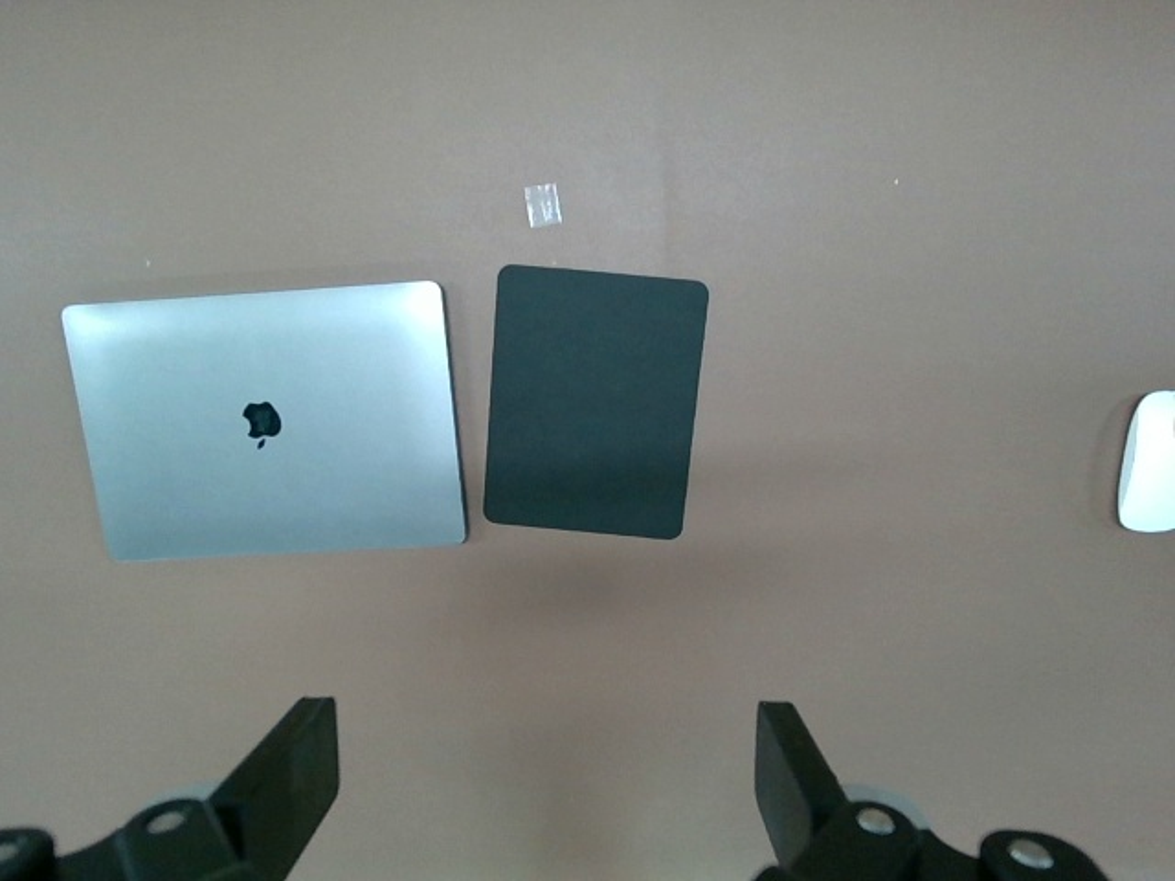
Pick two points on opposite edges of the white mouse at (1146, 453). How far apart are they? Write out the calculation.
Physical size: about 10.9 cm
Edge pixels: (1146, 397), (1146, 531)
Size in pixels = 531 - 397 = 134 px
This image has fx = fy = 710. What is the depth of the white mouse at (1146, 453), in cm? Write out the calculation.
Depth = focal length * physical size / size in pixels = 710 * 10.9 / 134 = 57.8 cm
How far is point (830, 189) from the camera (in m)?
0.53
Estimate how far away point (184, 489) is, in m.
0.58
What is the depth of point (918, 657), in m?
0.60
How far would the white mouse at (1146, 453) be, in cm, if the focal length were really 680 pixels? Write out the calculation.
Depth = focal length * physical size / size in pixels = 680 * 10.9 / 134 = 55.3 cm
